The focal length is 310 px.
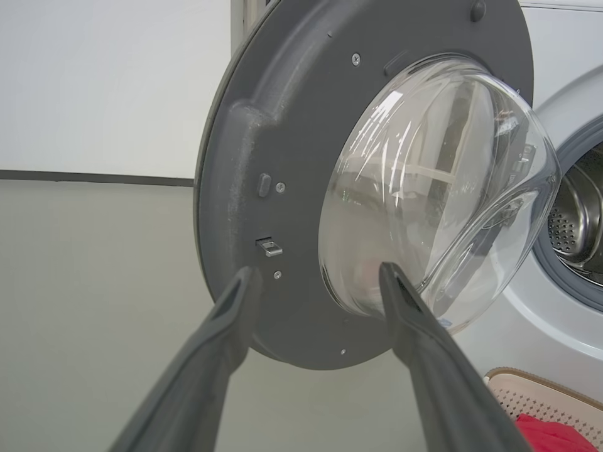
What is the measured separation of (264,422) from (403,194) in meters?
0.466

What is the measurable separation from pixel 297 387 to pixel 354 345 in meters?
0.282

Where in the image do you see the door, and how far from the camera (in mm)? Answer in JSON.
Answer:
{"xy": [279, 188], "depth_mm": 212}

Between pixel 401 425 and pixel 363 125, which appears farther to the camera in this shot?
pixel 401 425

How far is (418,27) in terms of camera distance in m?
0.213

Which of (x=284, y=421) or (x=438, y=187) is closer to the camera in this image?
(x=438, y=187)

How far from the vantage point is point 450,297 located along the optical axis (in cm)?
28.1

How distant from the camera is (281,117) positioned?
191 millimetres

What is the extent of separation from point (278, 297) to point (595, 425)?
60.5 cm

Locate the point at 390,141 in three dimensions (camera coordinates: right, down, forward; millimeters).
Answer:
(67, -63, 223)

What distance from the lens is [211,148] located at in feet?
0.636

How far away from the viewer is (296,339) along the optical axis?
0.292 metres

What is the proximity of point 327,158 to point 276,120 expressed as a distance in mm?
50

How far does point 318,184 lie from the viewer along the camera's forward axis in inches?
9.02

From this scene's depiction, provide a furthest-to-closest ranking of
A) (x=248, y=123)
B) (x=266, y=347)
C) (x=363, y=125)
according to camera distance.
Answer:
(x=266, y=347), (x=363, y=125), (x=248, y=123)

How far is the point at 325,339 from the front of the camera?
1.037ft

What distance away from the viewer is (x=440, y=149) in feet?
0.775

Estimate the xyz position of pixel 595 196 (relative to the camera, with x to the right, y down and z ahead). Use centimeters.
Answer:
(65.9, -6.5, 61.3)
